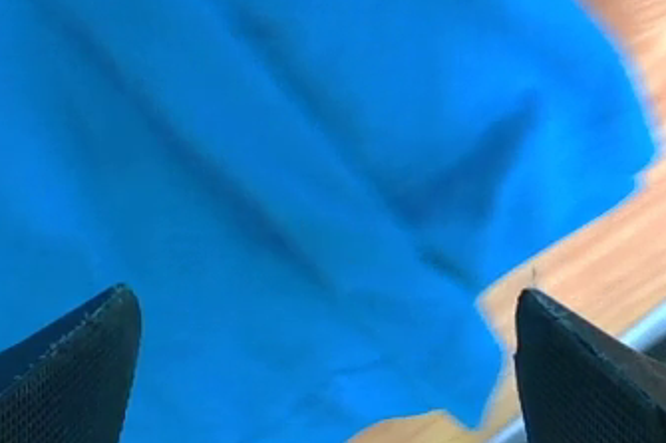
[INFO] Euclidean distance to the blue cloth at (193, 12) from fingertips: 7 centimeters
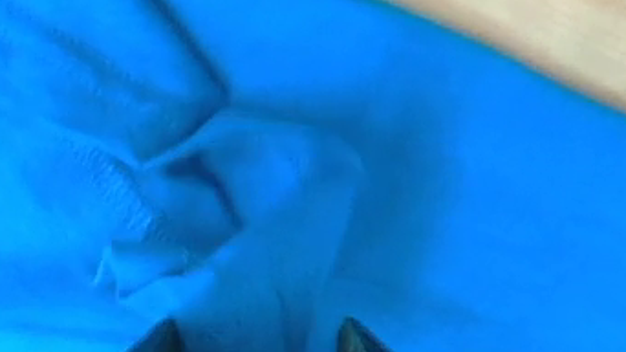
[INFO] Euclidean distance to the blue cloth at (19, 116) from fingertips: 8 centimeters
